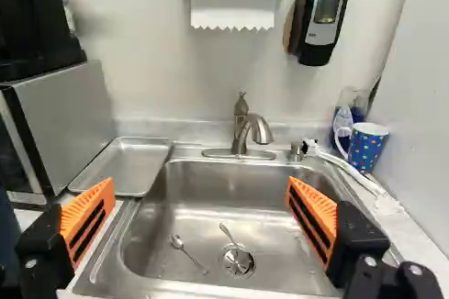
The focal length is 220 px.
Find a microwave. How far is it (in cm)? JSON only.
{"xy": [29, 133], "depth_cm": 46.7}
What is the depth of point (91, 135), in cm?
70.0
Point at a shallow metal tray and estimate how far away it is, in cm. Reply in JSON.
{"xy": [133, 160], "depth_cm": 76.8}
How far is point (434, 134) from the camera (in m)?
0.47
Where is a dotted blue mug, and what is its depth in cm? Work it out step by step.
Pixel: (368, 138)
Edges: (348, 161), (368, 122)
Size in the image = √((368 - 348)² + (161 - 122)²) = 44 px
Physical size ≈ 13.1 cm
Depth = focal length × physical size / size in the image = 220 × 13.1 / 44 = 65.5 cm
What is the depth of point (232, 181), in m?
0.76
